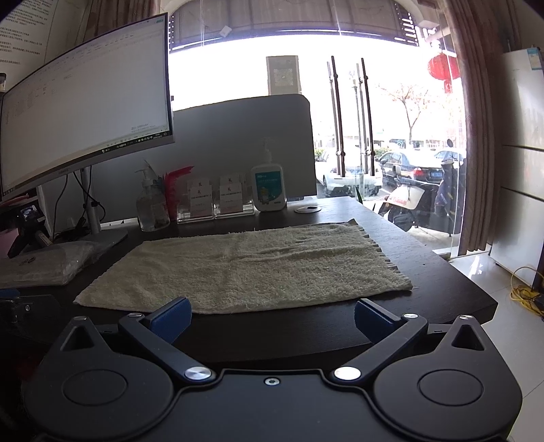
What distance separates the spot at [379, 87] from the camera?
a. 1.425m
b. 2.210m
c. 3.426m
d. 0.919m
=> b
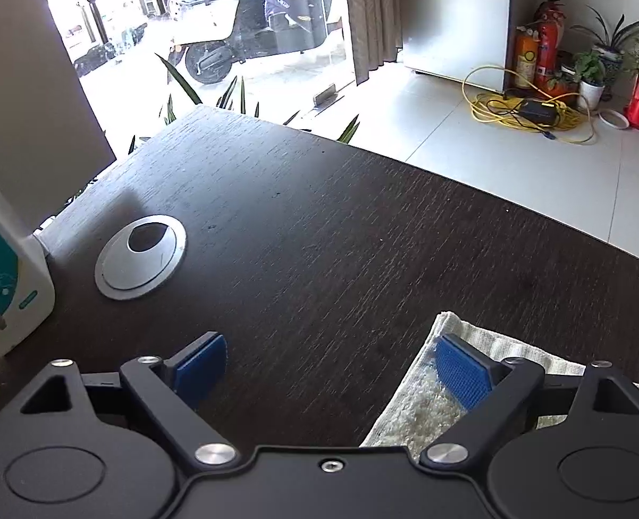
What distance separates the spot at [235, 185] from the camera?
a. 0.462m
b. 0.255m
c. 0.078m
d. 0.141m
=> b
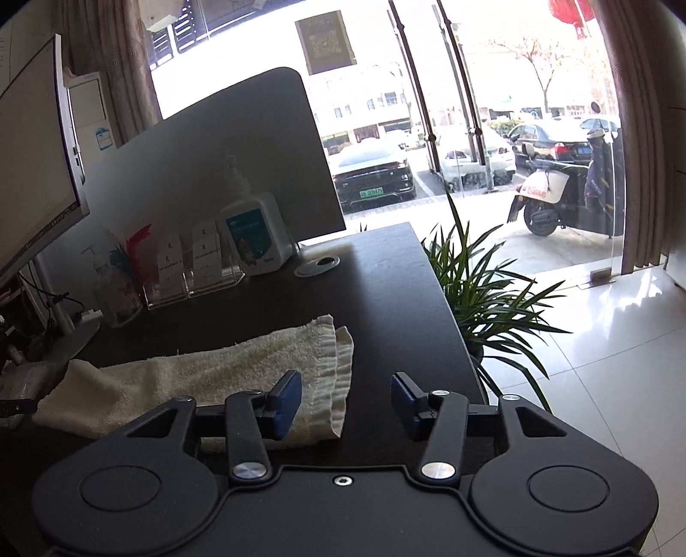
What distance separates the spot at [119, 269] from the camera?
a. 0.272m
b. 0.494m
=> b
